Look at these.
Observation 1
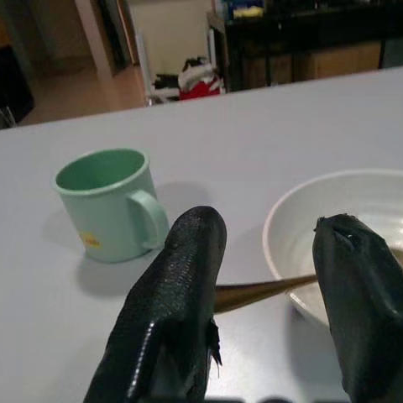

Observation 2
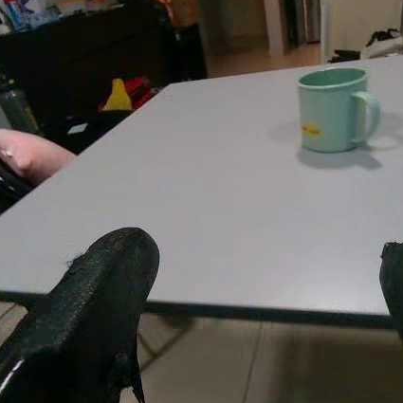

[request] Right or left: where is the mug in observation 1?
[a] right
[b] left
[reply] b
